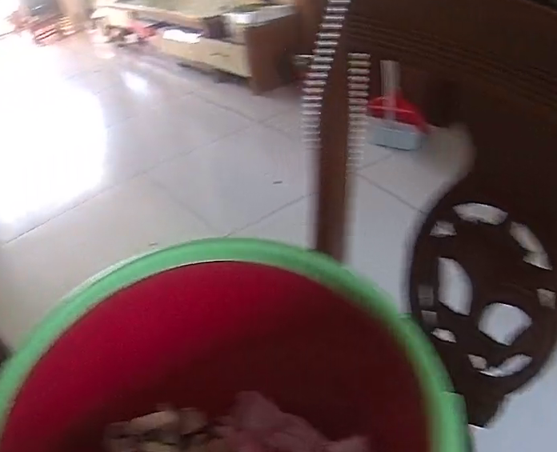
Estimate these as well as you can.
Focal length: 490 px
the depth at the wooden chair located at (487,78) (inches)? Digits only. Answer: 13.4
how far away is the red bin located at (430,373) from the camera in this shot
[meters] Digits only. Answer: 0.234
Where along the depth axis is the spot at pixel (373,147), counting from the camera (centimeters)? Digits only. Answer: 198.8
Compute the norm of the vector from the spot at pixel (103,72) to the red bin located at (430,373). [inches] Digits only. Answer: 132.8
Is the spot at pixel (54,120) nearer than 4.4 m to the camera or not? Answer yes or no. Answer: yes
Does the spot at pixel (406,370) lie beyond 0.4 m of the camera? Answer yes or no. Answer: no
